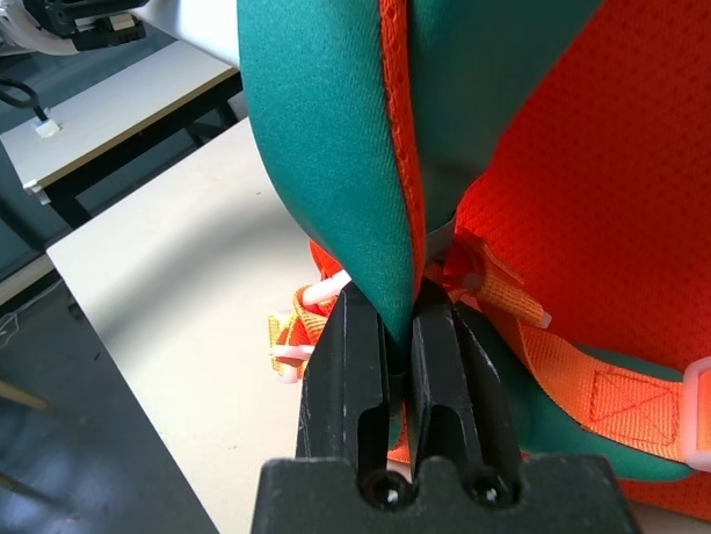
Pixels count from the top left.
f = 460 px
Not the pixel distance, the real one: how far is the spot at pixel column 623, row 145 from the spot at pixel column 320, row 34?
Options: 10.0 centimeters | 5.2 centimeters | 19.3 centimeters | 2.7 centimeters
10.0 centimeters
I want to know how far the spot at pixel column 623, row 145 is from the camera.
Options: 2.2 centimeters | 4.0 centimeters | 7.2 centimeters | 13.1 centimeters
13.1 centimeters
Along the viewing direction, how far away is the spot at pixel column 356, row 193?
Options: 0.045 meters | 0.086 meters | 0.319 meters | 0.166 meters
0.086 meters
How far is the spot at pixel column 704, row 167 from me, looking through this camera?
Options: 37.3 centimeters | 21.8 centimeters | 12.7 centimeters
12.7 centimeters
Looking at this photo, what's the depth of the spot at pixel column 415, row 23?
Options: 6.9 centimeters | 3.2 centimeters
6.9 centimeters
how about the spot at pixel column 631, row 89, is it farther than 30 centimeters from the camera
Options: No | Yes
No
